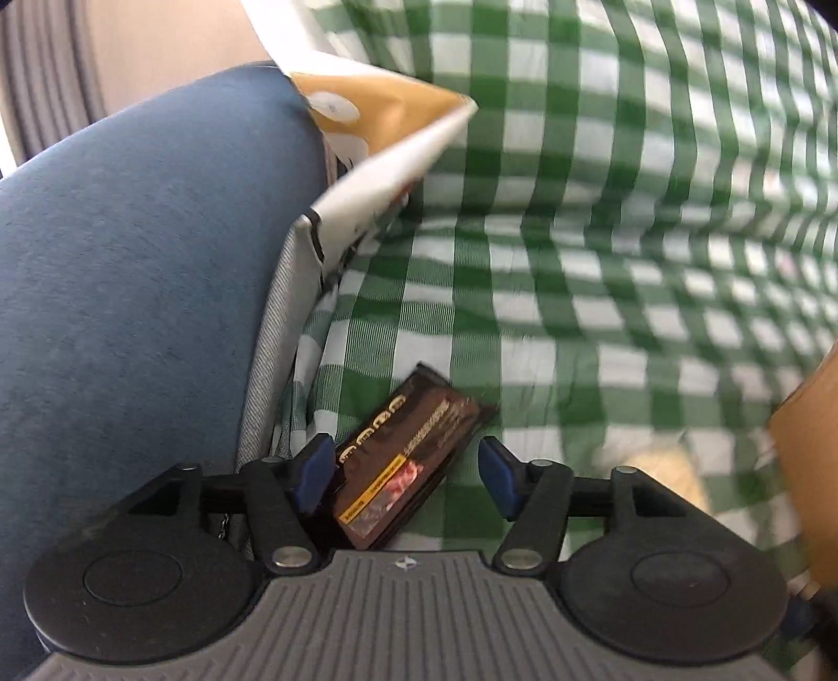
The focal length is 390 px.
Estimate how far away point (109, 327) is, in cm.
8.3
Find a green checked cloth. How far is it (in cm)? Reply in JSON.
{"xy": [549, 314], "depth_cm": 25.7}
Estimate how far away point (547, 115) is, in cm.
24.9
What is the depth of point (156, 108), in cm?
14.3
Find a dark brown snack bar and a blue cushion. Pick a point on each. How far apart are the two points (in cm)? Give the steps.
Dark brown snack bar: pixel (408, 456), depth ≈ 16.6 cm
Blue cushion: pixel (130, 288), depth ≈ 9.2 cm
Difference in the image plane ≈ 10.4 cm
Depth difference = 16.6 − 9.2 = 7.4 cm
Total distance = √(difference in the image plane² + depth difference²) = √(10.4² + 7.4²) = 12.8 cm
